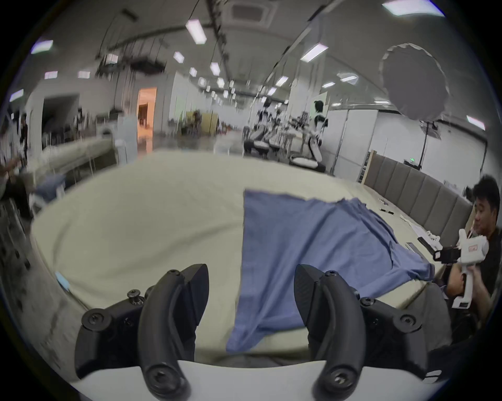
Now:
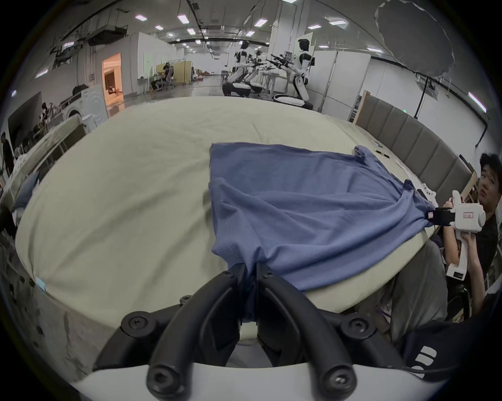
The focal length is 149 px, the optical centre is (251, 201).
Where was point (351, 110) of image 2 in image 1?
[360, 168]
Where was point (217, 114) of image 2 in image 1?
[241, 179]
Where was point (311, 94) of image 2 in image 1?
[324, 155]
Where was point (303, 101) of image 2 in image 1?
[316, 162]
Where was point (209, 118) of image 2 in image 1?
[235, 184]
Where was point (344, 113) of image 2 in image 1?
[354, 172]
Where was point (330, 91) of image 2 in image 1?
[342, 150]
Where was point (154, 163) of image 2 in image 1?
[191, 219]
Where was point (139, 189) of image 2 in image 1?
[179, 239]
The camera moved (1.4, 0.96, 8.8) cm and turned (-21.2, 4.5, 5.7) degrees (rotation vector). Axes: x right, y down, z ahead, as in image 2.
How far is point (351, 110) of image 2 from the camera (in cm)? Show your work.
Same point in image 1: (360, 168)
Lens distortion: too large to triangulate
Estimated depth ~ 205.7 cm
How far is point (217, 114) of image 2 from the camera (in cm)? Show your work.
Same point in image 1: (241, 179)
Lens distortion: too large to triangulate
Estimated depth ~ 50.1 cm
